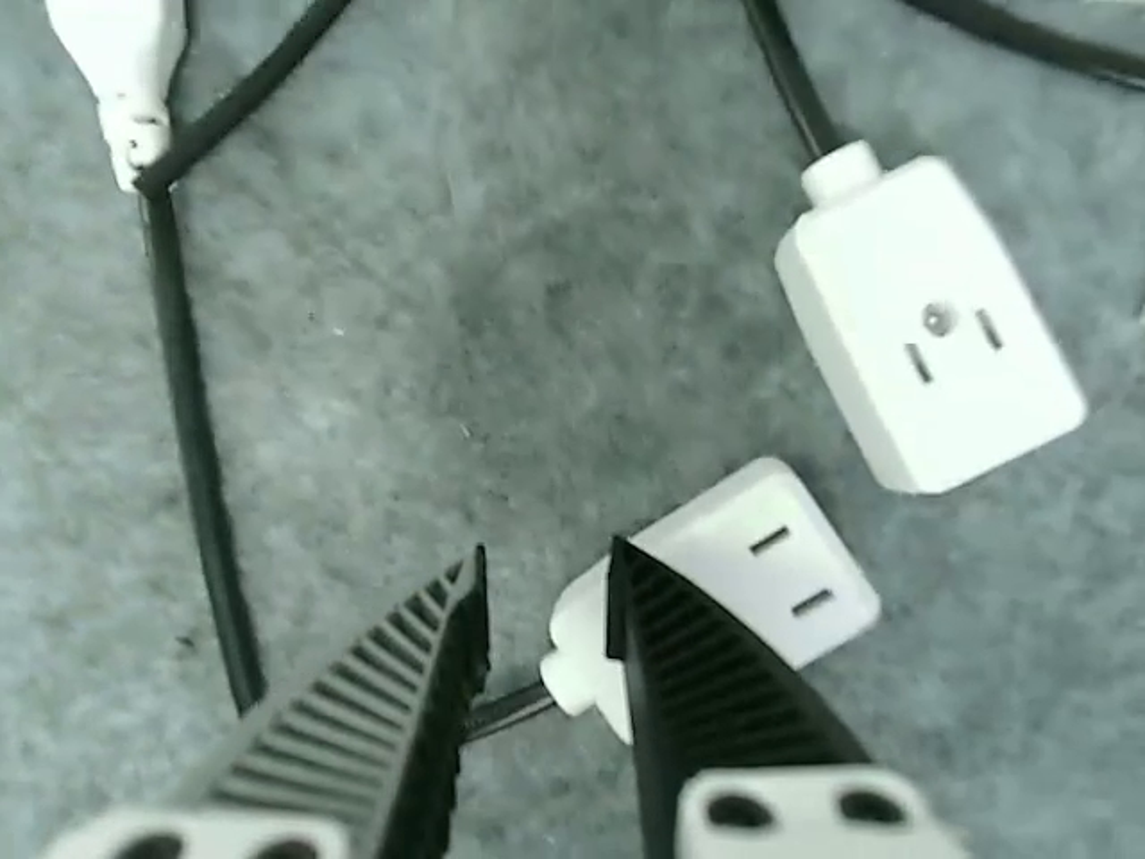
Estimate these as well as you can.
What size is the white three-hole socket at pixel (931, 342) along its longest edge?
That's around 0.056 meters.
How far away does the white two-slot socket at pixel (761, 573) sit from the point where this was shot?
Looks like 0.129 meters.
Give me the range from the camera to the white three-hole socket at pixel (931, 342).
That's 0.127 meters.
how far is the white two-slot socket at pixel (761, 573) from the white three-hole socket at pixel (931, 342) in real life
Around 0.045 meters.
